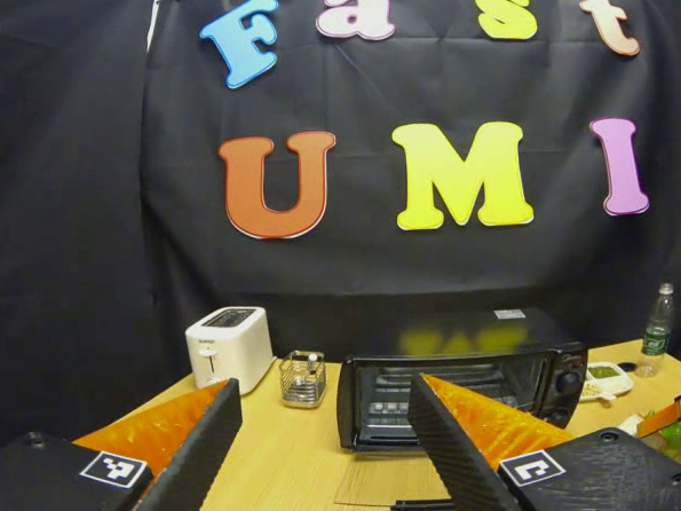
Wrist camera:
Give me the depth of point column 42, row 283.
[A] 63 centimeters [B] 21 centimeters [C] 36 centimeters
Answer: [A]
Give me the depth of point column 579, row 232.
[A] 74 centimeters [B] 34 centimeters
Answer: [A]
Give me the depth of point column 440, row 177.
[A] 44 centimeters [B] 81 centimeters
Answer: [B]
